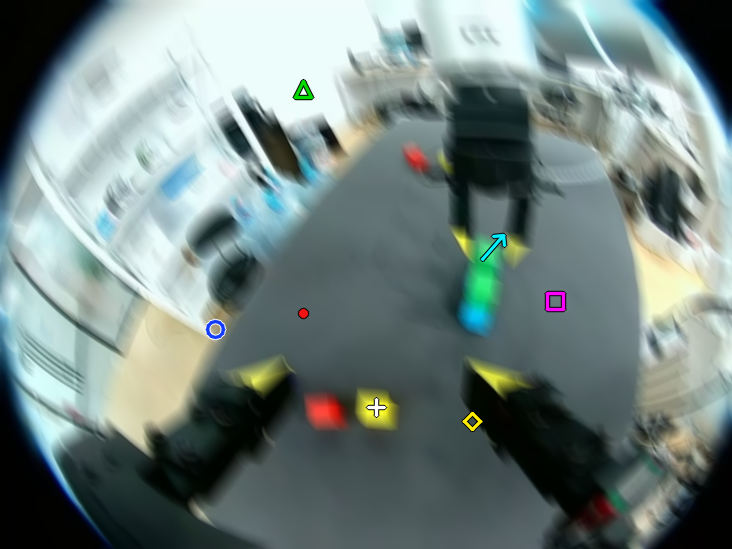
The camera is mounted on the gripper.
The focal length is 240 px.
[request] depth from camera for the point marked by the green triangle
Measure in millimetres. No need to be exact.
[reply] 1812 mm or so.
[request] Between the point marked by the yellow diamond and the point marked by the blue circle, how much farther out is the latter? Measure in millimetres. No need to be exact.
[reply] About 1115 mm.
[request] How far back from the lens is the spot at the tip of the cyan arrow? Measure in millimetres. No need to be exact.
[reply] The spot at the tip of the cyan arrow sits about 343 mm away.
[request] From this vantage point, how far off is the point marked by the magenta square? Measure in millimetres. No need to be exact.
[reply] Roughly 266 mm.
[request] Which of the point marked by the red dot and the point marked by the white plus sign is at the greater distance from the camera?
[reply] I'd go with the point marked by the red dot.
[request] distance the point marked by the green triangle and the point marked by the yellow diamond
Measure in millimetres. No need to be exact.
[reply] Best guess: 2776 mm.
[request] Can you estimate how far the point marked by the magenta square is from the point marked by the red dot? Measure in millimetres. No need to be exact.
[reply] Straight line: 368 mm.
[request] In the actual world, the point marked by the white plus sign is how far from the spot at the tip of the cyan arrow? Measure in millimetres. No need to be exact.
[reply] The distance is about 312 mm.
